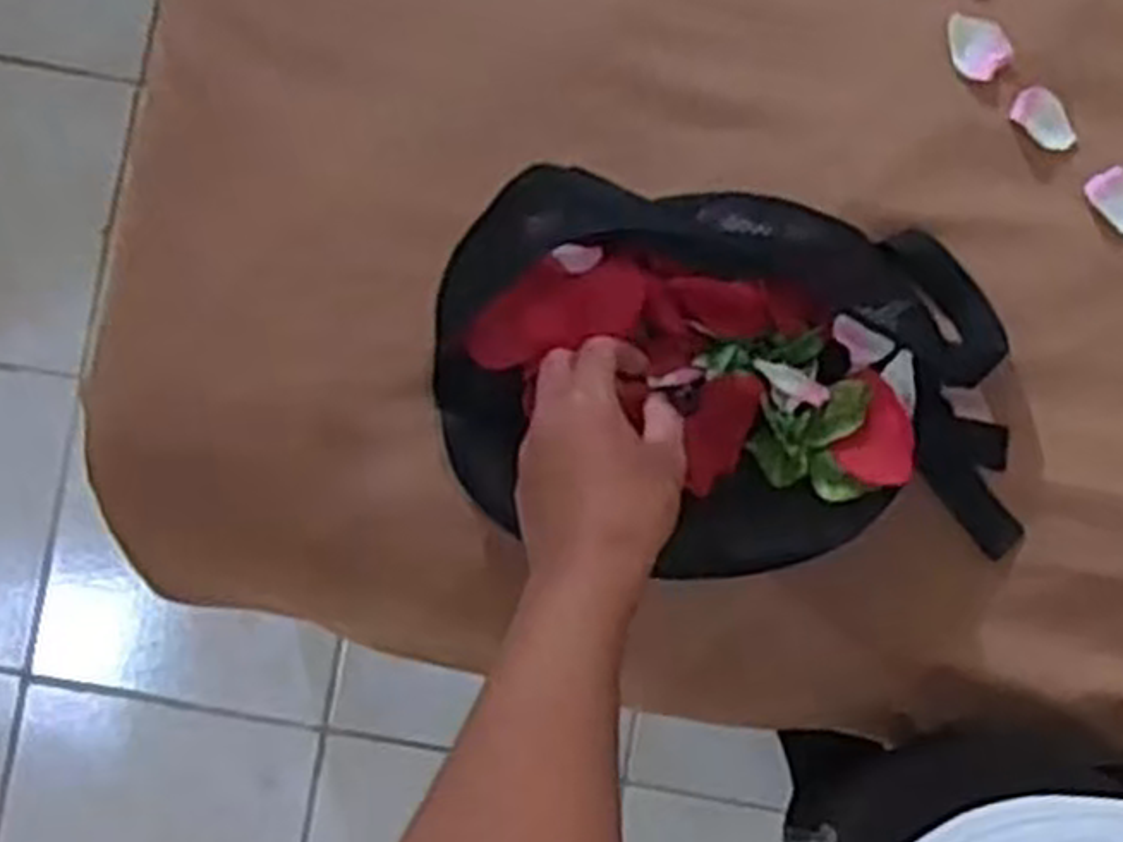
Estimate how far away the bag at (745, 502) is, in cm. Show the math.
Endpoints: (432, 348), (1009, 435)
Physical span ~ 31.0 cm
Apparent span = sqrt((1009 - 432)**2 + (435 - 348)**2) = 584 px
Focal length ~ 1290 px
Distance = focal length * physical span / apparent span = 1290 * 31.0 / 584 = 68.5 cm
